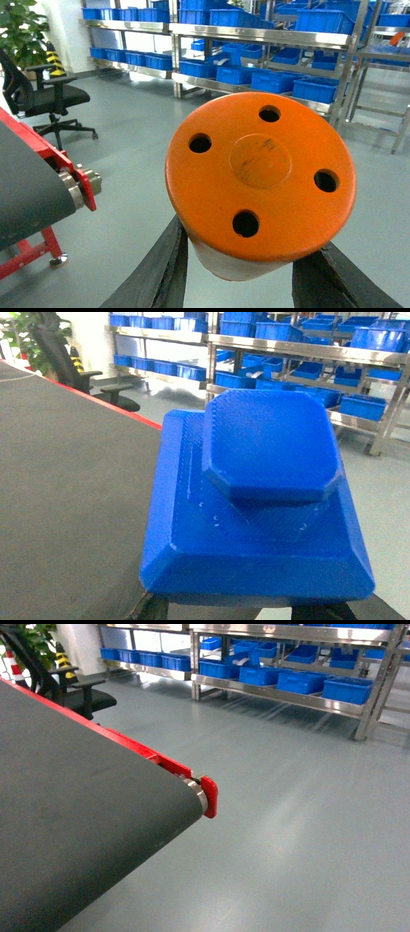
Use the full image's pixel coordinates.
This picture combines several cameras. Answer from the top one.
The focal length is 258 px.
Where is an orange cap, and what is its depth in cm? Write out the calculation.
Pixel: (260, 182)
Edges: (166, 177), (354, 177)
Span in the image = 354 - 166 = 188 px
True span ≈ 4.7 cm
Distance from the camera = focal length * true span / span in the image = 258 * 4.7 / 188 = 6.5 cm
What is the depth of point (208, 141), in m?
0.069
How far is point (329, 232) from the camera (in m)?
0.060
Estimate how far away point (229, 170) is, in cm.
6.3
